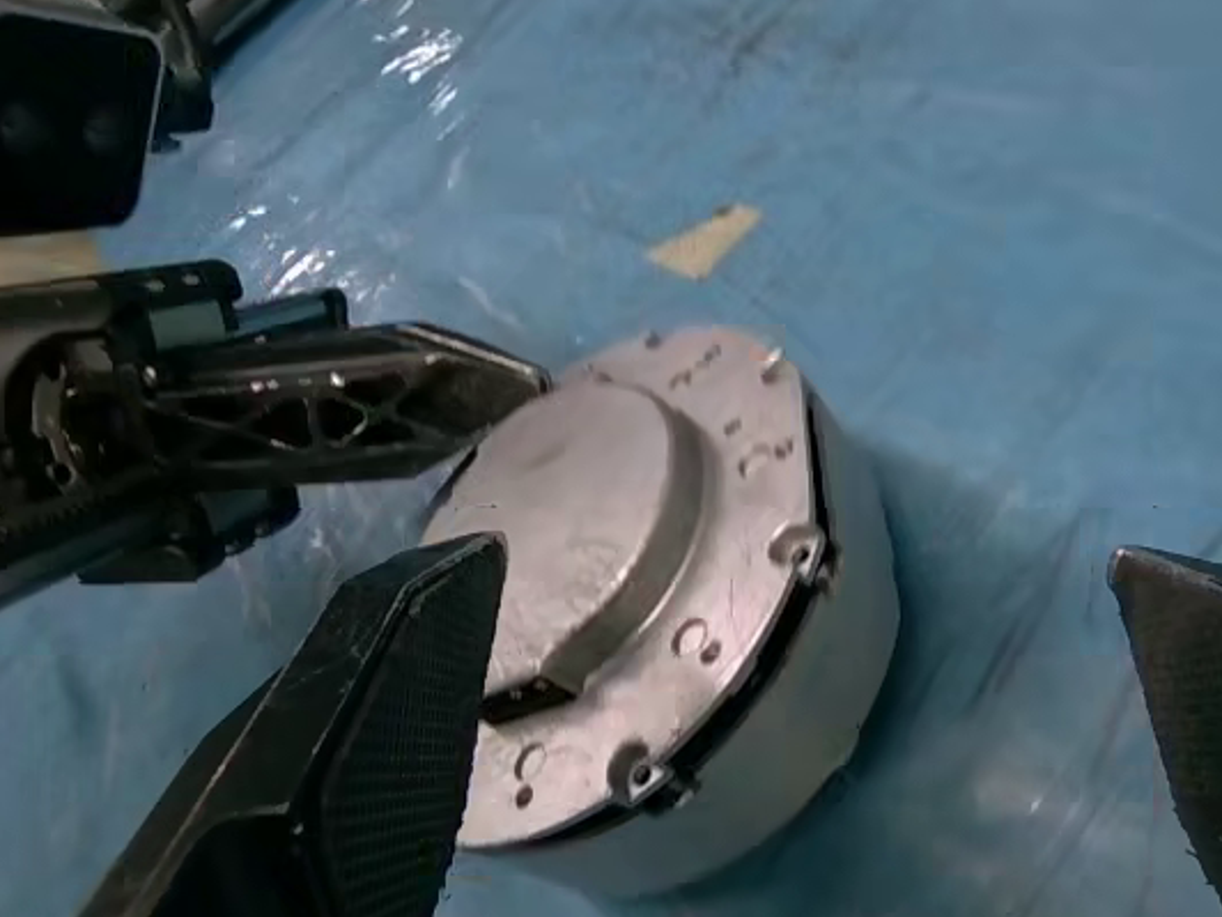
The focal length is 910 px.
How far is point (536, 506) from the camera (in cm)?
14.1
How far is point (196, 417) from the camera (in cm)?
16.2
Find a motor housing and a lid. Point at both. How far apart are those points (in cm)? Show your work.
Motor housing: pixel (839, 656), depth ≈ 12.6 cm
Lid: pixel (669, 522), depth ≈ 12.8 cm
Difference across the image ≈ 3.0 cm
Depth difference = 12.8 - 12.6 = 0.2 cm
Straight-line distance = √(difference across the image² + depth difference²) = √(3.0² + 0.2²) = 3.0 cm
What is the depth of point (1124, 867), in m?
0.121
